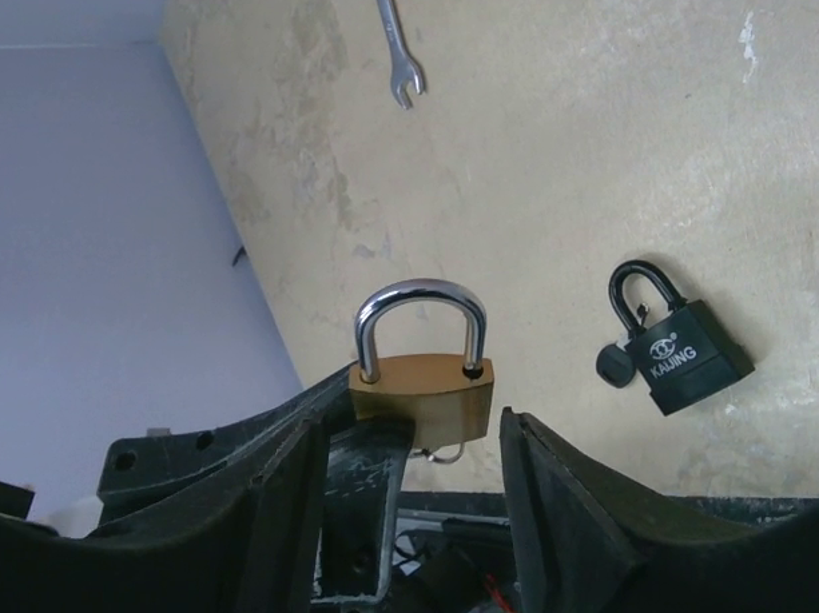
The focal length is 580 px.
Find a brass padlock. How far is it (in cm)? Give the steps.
Position in the image: (430, 389)
Opposite edges: (358, 361), (494, 376)
Size in the image = √((494 − 358)² + (376 − 361)²) = 137 px
Physical size ≈ 3.5 cm
Depth = focal length × physical size ÷ size in the image = 580 × 3.5 ÷ 137 = 14.8 cm
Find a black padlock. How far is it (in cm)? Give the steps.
Position in the image: (690, 359)
Opposite edges: (635, 260), (710, 394)
Size in the image = √((710 − 635)² + (394 − 260)²) = 154 px
Physical size ≈ 8.4 cm
Depth = focal length × physical size ÷ size in the image = 580 × 8.4 ÷ 154 = 31.6 cm
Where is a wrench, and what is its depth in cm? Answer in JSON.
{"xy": [406, 75], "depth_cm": 44.3}
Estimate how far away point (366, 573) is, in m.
0.196
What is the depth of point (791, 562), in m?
0.043
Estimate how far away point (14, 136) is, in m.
0.729
